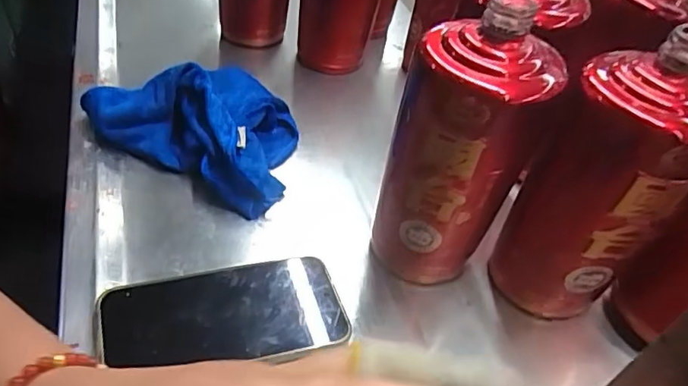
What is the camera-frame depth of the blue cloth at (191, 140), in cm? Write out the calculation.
Opposite edges: (83, 93), (283, 197)
Real size across the line of sight ≈ 20.3 cm
Size in pixels = √((283 - 83)² + (197 - 93)²) = 225 px
Focal length ≈ 550 px
Distance = focal length · real size / size in pixels = 550 · 20.3 / 225 = 49.6 cm
